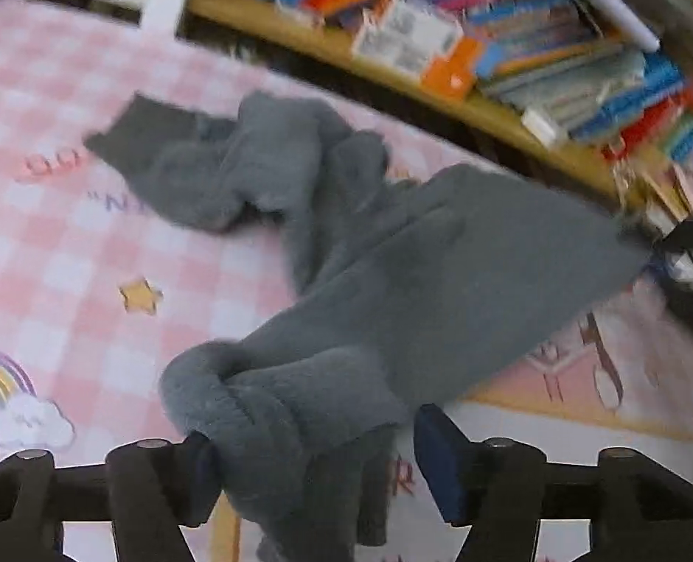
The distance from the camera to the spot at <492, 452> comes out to 9.9 cm.
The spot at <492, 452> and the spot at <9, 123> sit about 40.5 cm from each other.
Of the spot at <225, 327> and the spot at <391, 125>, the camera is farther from the spot at <391, 125>.
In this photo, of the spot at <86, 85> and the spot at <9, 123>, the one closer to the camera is the spot at <9, 123>.
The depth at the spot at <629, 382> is 47.8 cm.
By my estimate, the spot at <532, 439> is 37.4 cm from the camera.
